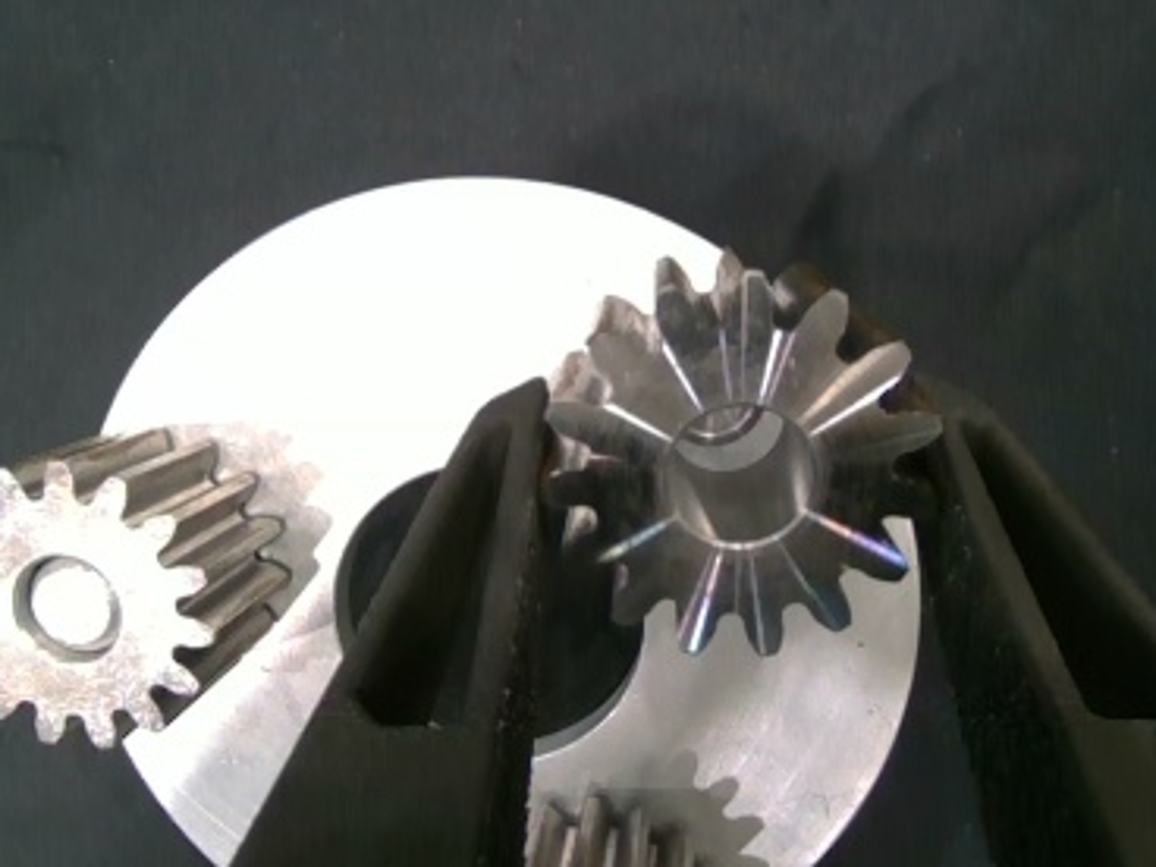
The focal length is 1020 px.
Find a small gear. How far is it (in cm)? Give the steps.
Location: (117, 582)
Endpoints: (58, 450), (162, 726)
Size in pixels = sqrt((162 - 58)^2 + (726 - 450)^2) = 295 px
Physical size: about 4.1 cm
Distance from the camera = focal length * physical size / size in pixels = 1020 * 4.1 / 295 = 14.2 cm
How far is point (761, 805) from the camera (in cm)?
16.8
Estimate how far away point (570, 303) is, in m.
0.15
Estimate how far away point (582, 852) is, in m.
0.16
